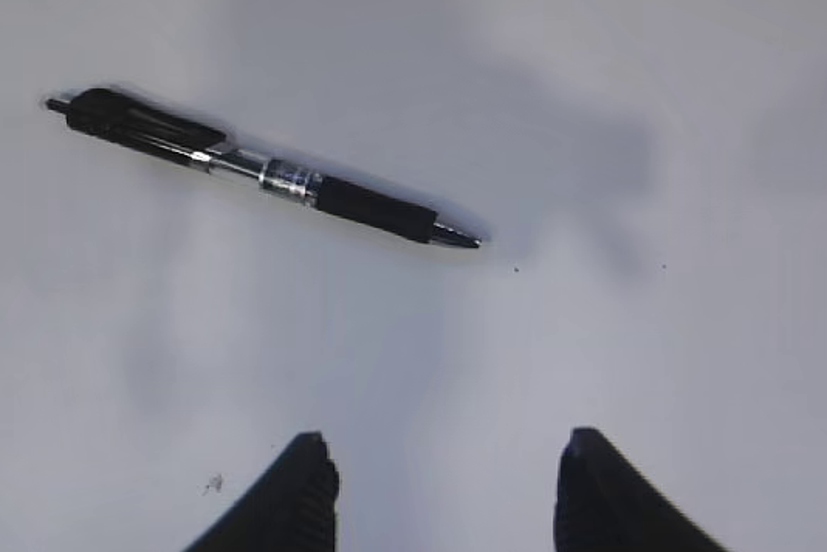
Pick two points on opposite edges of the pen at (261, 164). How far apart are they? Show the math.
True size ≈ 14.7 cm
Opposite edges: (58, 97), (477, 237)
Size in the image = √((477 - 58)² + (237 - 97)²) = 442 px
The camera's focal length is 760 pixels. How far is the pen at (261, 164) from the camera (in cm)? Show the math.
Depth = focal length × true size / size in the image = 760 × 14.7 / 442 = 25.3 cm
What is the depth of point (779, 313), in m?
0.243
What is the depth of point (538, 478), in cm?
25.6
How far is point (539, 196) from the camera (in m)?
0.245
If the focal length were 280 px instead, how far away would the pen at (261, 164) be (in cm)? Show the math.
Depth = focal length × true size / size in the image = 280 × 14.7 / 442 = 9.3 cm
